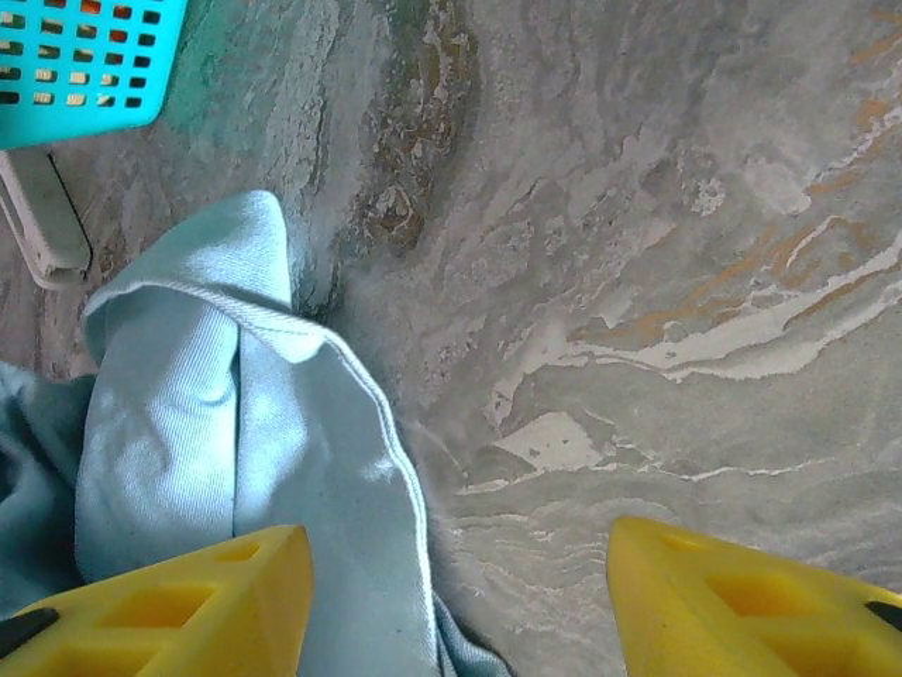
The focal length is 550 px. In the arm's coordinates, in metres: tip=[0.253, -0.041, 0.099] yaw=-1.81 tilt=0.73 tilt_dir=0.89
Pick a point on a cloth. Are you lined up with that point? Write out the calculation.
Cloth: at (230, 419)
Where the gripper would land if lowered straight down: (641, 422)
Offset right in the picture ≈ -0.183 m
Offset up in the picture ≈ -0.024 m
Picture right, in the arm's axes = (cos(yaw), sin(yaw)) = (cos(-1.81), sin(-1.81)) = (-0.237, -0.972)
Picture up, in the arm's axes = (-sin(yaw), cos(yaw)) = (0.972, -0.237)
Move = offset right × picture right + offset up × picture up = -0.183 × (-0.237, -0.972) + (-0.024) × (0.972, -0.237) = (0.020, 0.184) m
Target = tip + move = (0.253, -0.041) + (0.020, 0.184) = (0.273, 0.143) m
Distance to move = √(0.020² + 0.184²) = 0.185 m
Lined up (within 0.02 m)? 0.185 ≥ 0.02, so no
